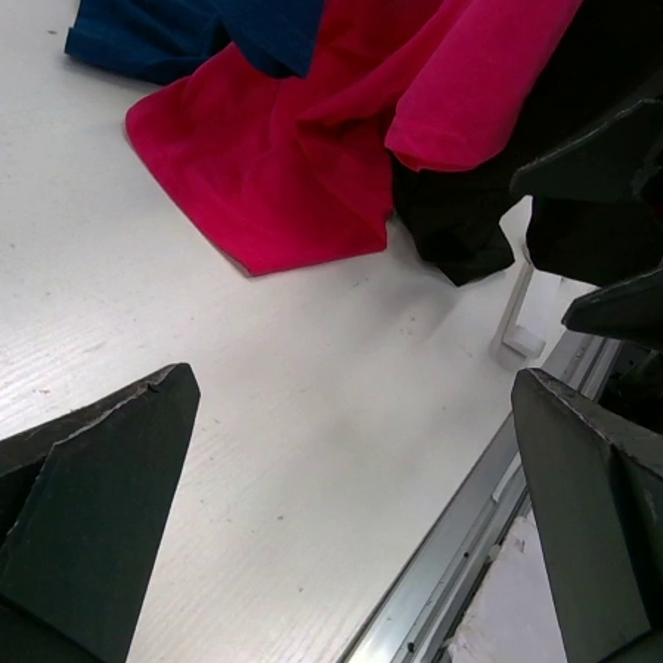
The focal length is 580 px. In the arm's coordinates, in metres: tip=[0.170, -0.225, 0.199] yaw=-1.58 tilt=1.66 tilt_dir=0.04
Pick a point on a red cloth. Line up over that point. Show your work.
Red cloth: at (222, 154)
Going straight down, the gripper lands at: (174, 602)
Offset right in the picture ≈ -0.050 m, ignoring height (the point only appears right of the landing spot because of the viewpoint)
Offset up in the picture ≈ 0.334 m
Picture right, in the arm's axes = (cos(yaw), sin(yaw)) = (cos(-1.58), sin(-1.58)) = (-0.009, -1.000)
Picture up, in the arm's axes = (-sin(yaw), cos(yaw)) = (1.000, -0.009)
Move = offset right × picture right + offset up × picture up = -0.050 × (-0.009, -1.000) + 0.334 × (1.000, -0.009) = (0.334, 0.047) m
Target = tip + move = (0.170, -0.225) + (0.334, 0.047) = (0.504, -0.178) m
Length of the move = √(0.334² + 0.047²) = 0.337 m
Already lined up (within 0.02 m)? 0.337 ≥ 0.02, so no
